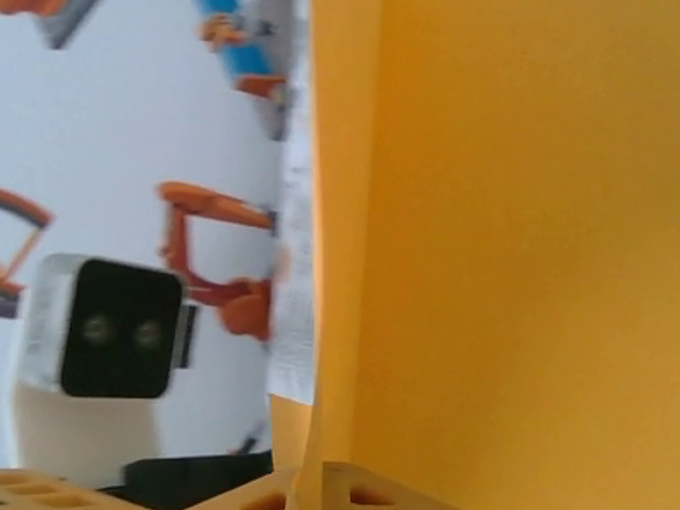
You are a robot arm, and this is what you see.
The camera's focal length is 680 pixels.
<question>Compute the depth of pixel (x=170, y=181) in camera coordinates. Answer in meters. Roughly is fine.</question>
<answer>~0.68 meters</answer>
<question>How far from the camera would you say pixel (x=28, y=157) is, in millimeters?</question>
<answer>~630 millimeters</answer>
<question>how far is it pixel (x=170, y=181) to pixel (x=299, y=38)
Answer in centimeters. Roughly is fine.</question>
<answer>~19 centimeters</answer>
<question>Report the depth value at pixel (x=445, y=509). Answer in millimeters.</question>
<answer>~78 millimeters</answer>
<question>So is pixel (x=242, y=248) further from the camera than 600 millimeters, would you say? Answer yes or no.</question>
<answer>yes</answer>
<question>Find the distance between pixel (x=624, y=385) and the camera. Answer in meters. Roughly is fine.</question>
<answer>~0.18 meters</answer>
